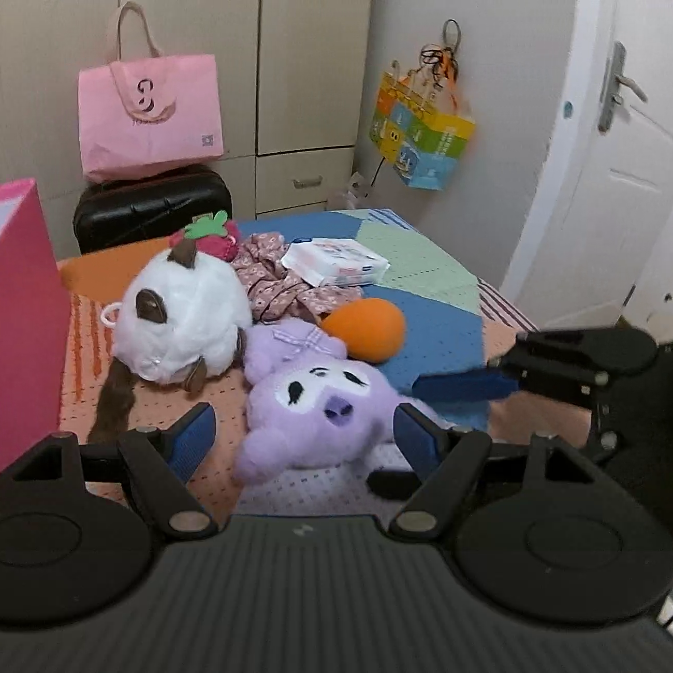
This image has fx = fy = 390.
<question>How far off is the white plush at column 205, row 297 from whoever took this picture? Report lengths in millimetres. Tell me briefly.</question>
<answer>About 194 millimetres.</answer>
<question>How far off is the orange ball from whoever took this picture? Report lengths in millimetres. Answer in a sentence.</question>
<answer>The orange ball sits about 224 millimetres away.</answer>
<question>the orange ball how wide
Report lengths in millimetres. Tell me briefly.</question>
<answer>About 42 millimetres across.</answer>
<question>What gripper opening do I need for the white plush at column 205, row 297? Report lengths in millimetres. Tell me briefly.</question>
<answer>roughly 80 millimetres</answer>
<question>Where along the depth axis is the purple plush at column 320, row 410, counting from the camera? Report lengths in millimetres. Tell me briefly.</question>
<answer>Close to 173 millimetres.</answer>
